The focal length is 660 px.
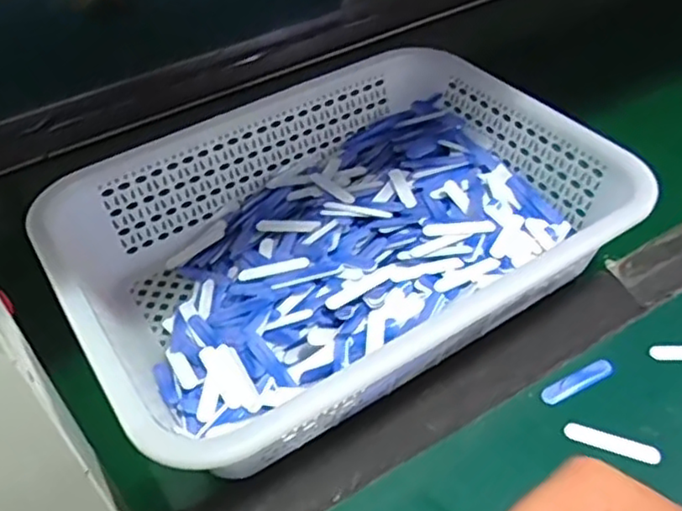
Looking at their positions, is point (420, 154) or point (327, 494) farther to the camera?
point (420, 154)

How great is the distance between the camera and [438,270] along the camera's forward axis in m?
0.442

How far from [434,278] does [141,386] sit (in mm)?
202

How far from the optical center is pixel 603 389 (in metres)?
0.405

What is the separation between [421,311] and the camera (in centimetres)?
41.3

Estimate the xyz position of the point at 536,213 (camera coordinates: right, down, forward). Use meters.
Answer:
(0.146, -0.032, 0.497)

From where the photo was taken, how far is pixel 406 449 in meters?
0.384

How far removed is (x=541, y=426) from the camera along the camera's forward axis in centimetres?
39.1

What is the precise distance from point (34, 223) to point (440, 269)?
0.266 meters

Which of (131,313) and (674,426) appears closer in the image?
(674,426)

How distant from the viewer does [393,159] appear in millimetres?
545

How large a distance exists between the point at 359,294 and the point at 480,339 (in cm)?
8.4

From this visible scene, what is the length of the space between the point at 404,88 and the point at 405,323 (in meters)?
0.253

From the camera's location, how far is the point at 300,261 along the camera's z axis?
1.524 ft

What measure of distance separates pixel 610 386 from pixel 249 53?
543mm

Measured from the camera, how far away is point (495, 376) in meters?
0.414

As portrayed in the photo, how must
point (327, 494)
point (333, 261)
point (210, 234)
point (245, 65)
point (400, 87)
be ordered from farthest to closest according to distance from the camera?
1. point (245, 65)
2. point (400, 87)
3. point (210, 234)
4. point (333, 261)
5. point (327, 494)

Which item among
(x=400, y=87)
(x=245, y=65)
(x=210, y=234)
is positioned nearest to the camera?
(x=210, y=234)

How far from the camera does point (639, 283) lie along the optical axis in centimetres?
46.8

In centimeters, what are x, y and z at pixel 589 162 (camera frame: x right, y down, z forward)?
(17.5, -6.6, 46.8)

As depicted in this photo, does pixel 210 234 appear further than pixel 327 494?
Yes

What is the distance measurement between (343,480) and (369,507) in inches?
0.87

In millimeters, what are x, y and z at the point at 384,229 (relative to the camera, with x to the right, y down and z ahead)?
(31, -18, 476)
